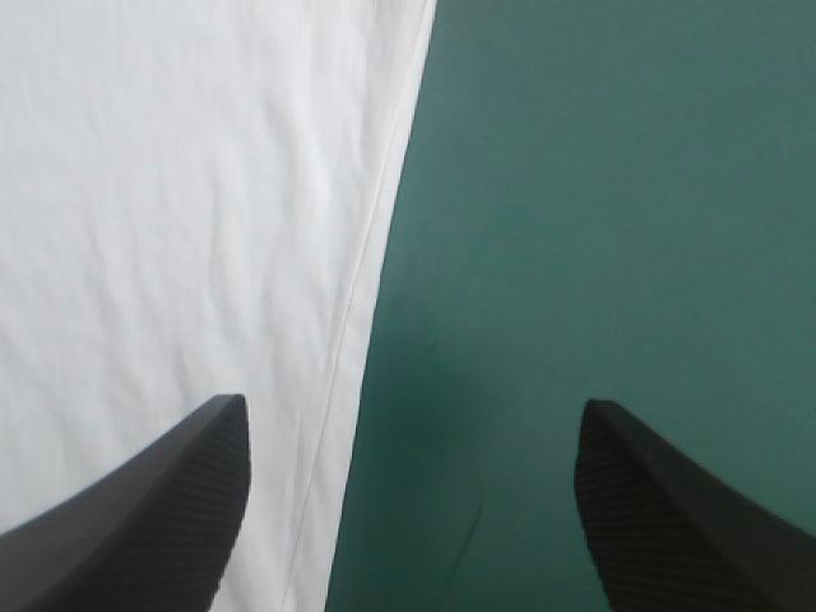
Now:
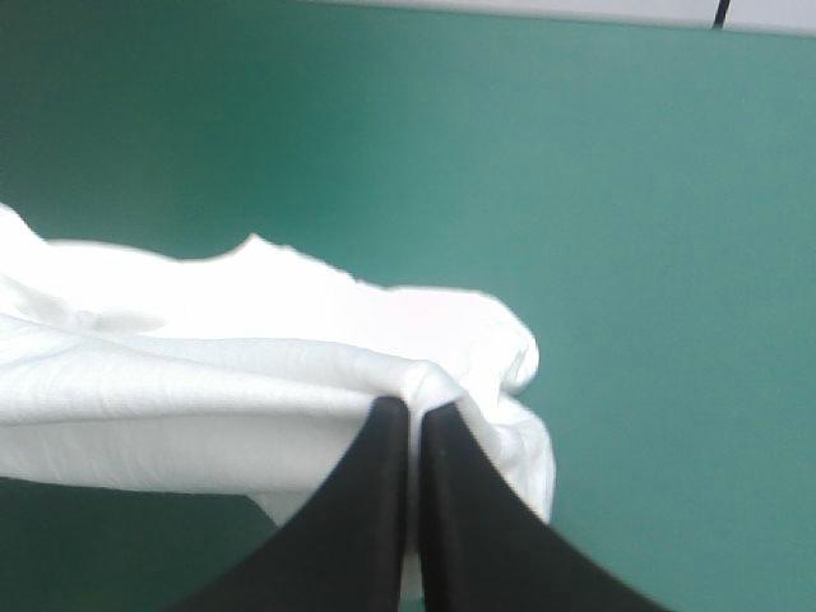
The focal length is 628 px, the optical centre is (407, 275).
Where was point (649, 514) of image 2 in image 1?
out of view
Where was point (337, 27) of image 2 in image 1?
out of view
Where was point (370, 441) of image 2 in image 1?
on the gripper
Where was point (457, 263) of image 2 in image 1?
out of view
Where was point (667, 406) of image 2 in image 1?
out of view
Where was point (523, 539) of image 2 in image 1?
on the gripper
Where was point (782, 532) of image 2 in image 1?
out of view
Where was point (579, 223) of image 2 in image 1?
out of view
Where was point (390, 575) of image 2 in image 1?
on the gripper
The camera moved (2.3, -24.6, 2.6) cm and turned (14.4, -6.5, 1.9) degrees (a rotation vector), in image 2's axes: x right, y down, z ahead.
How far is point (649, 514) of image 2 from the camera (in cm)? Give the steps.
In image 1: out of view, so can't triangulate
Depth by eye ≈ 28.6 cm
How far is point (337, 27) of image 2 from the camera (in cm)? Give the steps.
In image 1: out of view, so can't triangulate
Depth by eye ≈ 40.5 cm
